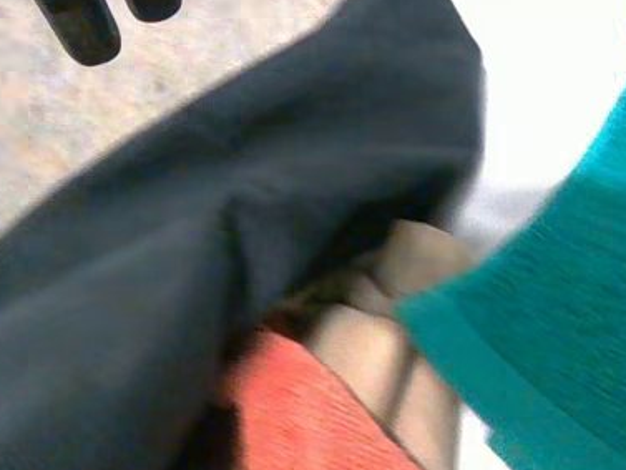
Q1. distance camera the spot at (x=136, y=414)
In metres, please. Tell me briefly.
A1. The depth of the spot at (x=136, y=414) is 0.187 m.

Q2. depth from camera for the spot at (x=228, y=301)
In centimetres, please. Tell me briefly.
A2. From the viewpoint of this photo, the spot at (x=228, y=301) is 21.8 cm away.

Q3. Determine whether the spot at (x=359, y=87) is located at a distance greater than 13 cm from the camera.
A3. yes

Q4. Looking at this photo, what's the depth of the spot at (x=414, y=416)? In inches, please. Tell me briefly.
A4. From the viewpoint of this photo, the spot at (x=414, y=416) is 8.5 in away.

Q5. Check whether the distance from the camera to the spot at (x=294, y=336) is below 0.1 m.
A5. no

